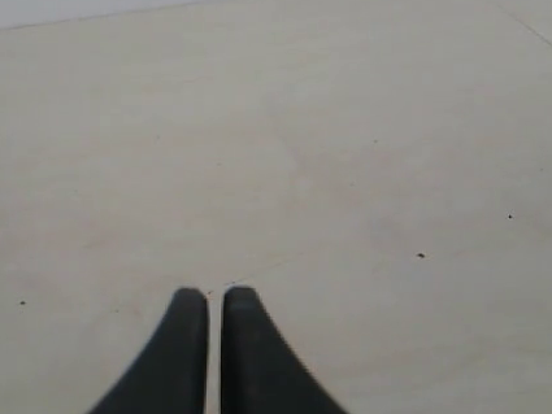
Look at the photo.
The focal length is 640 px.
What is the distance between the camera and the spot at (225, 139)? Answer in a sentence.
The spot at (225, 139) has a depth from the camera of 45.8 cm.
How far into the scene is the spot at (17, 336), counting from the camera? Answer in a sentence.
In camera coordinates, the spot at (17, 336) has a depth of 32.4 cm.
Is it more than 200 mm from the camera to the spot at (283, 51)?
Yes.
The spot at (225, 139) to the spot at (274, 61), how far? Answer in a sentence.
The direct distance between the spot at (225, 139) and the spot at (274, 61) works out to 12.4 cm.
